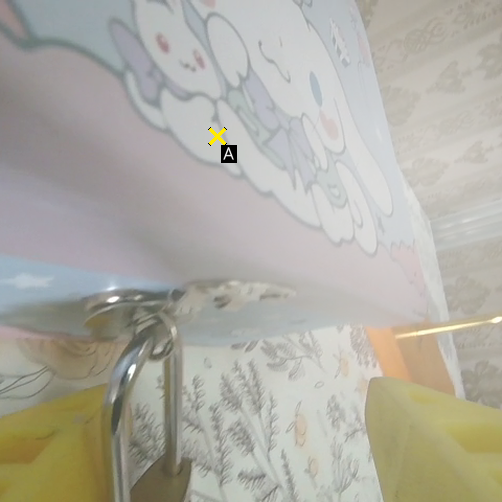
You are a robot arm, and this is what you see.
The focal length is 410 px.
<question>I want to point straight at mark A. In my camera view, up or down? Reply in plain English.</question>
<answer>For the jaws to point directly at mark A, the camera frame direction is up.</answer>
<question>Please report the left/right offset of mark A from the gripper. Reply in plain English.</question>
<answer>The off-center distance of mark A from the gripper centerline is 0.004 m to the left.</answer>
